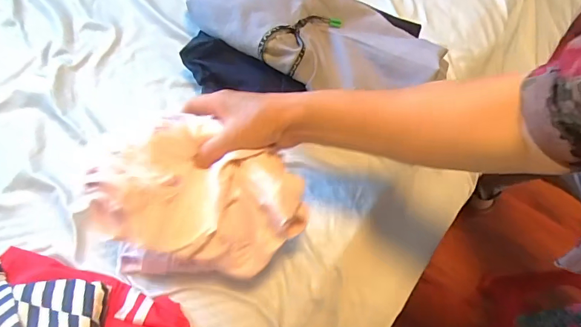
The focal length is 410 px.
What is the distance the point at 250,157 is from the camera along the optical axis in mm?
404

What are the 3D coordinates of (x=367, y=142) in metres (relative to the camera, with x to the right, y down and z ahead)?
(0.072, -0.020, 0.392)

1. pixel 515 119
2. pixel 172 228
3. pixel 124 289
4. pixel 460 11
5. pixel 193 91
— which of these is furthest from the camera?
pixel 460 11

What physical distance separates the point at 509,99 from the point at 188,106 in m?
0.304

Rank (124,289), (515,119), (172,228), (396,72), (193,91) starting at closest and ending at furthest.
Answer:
(515,119), (172,228), (124,289), (396,72), (193,91)

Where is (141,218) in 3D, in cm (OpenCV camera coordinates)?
(-13.8, 5.1, 38.4)

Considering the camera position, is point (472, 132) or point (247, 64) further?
point (247, 64)

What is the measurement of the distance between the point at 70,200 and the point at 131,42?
254mm

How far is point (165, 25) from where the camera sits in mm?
621

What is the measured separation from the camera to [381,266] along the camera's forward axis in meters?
0.579

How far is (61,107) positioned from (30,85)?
64 millimetres

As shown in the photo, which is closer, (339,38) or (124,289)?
(124,289)

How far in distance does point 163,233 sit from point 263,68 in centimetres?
25.1

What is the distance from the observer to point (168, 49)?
611 millimetres

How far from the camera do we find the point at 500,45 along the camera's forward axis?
0.673 metres

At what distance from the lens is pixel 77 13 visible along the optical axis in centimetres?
63.5

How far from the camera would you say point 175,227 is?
394mm

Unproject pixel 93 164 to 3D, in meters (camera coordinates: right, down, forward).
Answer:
(-0.253, 0.001, 0.532)

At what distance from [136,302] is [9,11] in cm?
49.7

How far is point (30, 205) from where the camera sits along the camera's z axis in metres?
0.495

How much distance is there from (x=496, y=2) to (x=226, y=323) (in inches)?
25.59

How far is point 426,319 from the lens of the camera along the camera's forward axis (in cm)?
97.2

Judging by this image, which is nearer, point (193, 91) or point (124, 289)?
point (124, 289)
